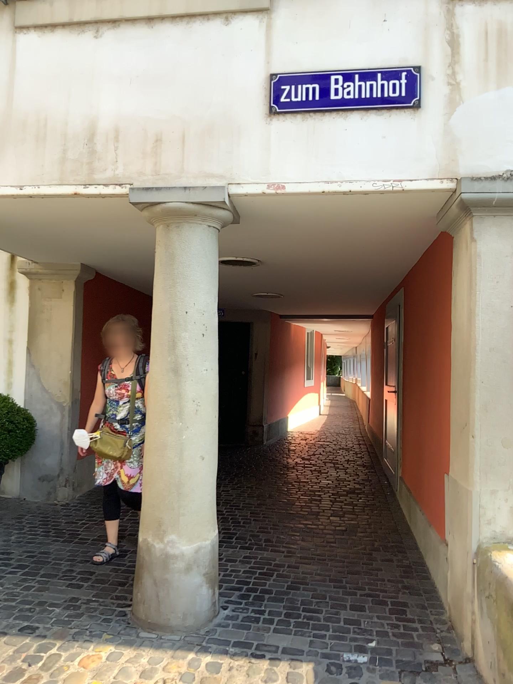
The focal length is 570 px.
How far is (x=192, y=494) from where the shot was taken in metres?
2.89

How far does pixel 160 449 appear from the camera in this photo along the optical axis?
9.73 feet

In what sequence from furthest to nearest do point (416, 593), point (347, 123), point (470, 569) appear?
1. point (416, 593)
2. point (347, 123)
3. point (470, 569)

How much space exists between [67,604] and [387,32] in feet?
11.2

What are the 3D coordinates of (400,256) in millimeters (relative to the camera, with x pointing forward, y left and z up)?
(4355, -1088, 635)

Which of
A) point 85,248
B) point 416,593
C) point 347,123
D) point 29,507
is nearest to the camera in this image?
point 347,123

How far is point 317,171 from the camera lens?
2.87 m

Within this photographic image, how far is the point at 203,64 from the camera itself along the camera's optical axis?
2.98 meters

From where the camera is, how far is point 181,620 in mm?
2832

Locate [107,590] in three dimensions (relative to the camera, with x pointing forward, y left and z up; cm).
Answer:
(328, 86, -143)

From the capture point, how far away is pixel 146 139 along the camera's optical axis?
299 centimetres

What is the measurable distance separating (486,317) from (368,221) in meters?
1.04

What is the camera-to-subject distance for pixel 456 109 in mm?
2807

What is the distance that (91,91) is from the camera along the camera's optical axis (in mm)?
3059

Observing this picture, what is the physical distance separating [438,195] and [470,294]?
0.53m

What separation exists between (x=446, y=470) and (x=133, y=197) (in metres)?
2.21

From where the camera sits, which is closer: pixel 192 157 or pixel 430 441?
pixel 192 157

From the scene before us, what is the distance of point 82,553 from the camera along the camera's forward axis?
381cm

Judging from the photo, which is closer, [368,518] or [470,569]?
[470,569]

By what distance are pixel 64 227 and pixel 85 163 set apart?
2.57 ft

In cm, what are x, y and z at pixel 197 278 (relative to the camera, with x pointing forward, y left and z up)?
(296, 31, 32)

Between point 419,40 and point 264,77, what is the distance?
78cm

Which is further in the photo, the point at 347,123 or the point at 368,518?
the point at 368,518
